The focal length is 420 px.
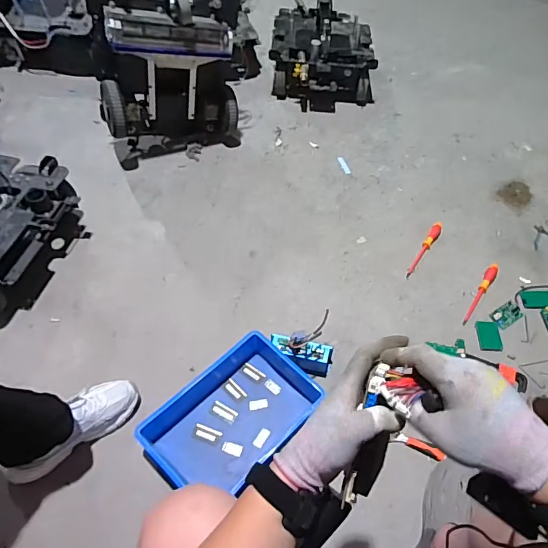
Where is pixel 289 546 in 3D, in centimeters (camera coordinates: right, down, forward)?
(1.5, 24.2, 36.4)

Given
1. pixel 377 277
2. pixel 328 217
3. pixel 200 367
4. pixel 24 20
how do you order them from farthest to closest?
pixel 24 20 > pixel 328 217 > pixel 377 277 > pixel 200 367

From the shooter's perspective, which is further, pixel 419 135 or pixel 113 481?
pixel 419 135

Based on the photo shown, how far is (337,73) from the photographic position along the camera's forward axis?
1708mm

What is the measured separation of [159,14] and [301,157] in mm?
605

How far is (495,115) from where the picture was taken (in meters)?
1.726

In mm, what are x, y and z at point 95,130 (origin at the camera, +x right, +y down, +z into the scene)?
(-646, -528, 1694)

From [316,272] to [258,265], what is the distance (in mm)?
177

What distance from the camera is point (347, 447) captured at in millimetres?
357

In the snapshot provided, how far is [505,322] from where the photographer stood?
115.7 centimetres

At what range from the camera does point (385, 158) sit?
62.19 inches

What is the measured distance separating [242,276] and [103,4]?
0.838 meters

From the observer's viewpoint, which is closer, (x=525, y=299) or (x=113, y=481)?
(x=113, y=481)

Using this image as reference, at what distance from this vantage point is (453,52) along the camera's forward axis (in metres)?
2.029

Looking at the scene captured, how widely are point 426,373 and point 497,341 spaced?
0.934 meters

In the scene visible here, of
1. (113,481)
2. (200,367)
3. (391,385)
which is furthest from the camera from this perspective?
(200,367)

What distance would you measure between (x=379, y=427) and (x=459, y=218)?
1.239m

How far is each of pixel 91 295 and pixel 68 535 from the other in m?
0.599

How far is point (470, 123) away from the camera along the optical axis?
169.8 centimetres

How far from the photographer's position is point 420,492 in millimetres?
880

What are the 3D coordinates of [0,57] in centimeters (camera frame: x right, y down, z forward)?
(-108.8, -87.5, 192.9)

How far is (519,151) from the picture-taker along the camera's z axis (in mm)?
1605

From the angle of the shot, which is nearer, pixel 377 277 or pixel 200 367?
pixel 200 367
